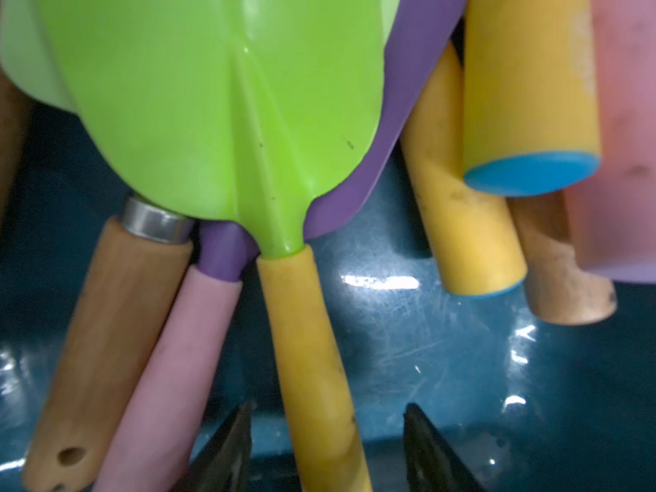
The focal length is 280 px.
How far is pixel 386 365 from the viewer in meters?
0.118

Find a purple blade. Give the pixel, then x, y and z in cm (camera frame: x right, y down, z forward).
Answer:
(411, 84), at (2.3, -4.2, 7.5)

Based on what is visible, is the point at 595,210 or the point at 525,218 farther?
the point at 525,218

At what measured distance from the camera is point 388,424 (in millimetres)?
125

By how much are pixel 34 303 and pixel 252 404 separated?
0.265 feet

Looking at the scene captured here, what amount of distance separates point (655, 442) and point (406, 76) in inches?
5.47

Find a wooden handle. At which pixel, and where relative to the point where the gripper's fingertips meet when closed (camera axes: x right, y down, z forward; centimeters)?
[112,320], offset (-6.3, -2.8, -1.7)

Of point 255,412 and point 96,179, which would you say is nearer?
point 96,179

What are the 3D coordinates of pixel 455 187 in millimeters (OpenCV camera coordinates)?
(37, -16, 79)

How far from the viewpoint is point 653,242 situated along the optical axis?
0.055 meters

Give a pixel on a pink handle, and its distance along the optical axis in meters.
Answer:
(172, 361), 0.083 meters

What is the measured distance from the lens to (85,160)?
0.084m

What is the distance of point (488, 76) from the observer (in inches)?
2.47

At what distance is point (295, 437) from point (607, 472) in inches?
4.67

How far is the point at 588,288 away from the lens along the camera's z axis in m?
0.078

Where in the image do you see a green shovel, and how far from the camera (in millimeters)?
(256, 148), 70 millimeters

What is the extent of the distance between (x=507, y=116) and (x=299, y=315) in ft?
0.230

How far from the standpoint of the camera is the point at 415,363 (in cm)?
12.0

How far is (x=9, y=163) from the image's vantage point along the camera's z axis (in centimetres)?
7.1

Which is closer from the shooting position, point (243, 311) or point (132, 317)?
point (132, 317)

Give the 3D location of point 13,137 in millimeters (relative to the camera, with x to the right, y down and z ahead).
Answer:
(-79, -25, 69)
